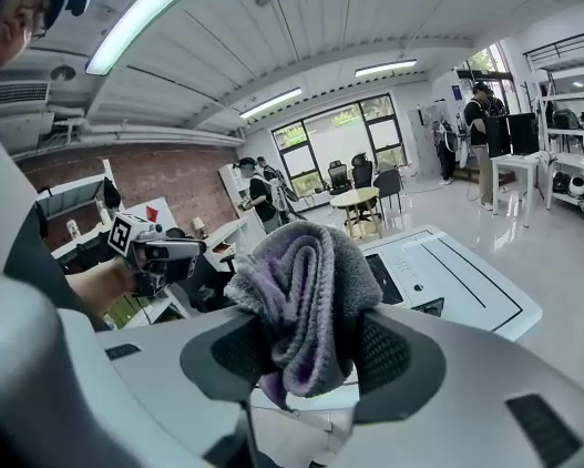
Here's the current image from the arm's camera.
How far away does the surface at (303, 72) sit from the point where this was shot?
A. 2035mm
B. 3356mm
A. 2035mm
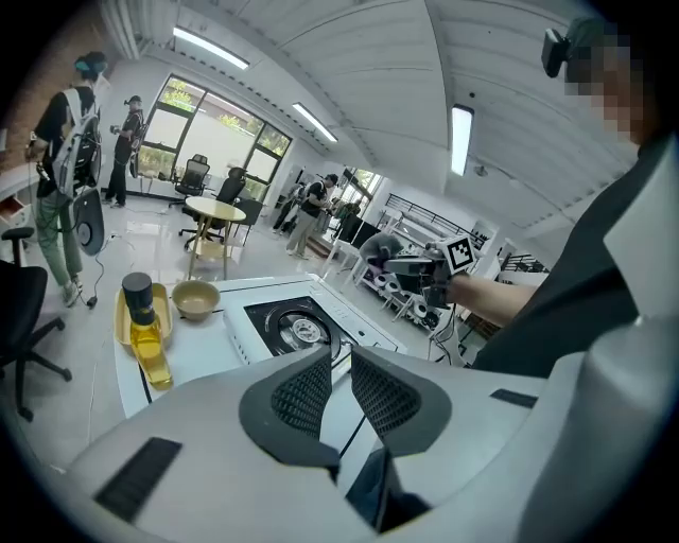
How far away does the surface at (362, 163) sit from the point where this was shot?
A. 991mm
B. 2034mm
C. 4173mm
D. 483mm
C. 4173mm
